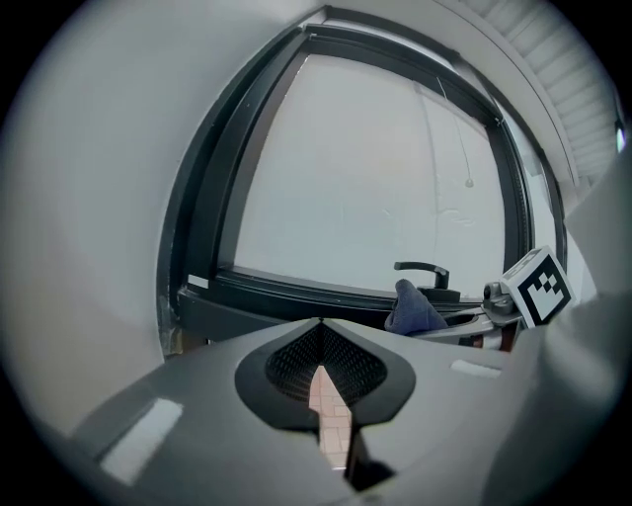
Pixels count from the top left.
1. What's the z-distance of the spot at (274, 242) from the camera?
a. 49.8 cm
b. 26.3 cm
b. 26.3 cm
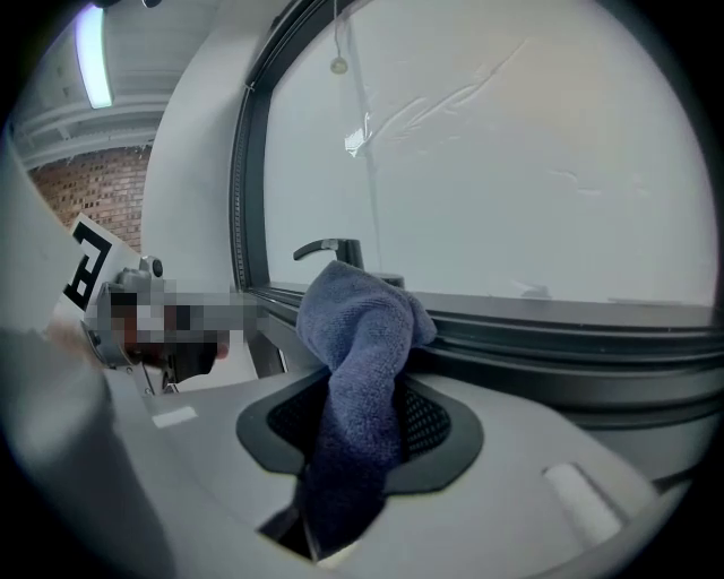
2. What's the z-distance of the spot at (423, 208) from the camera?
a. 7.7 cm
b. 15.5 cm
b. 15.5 cm
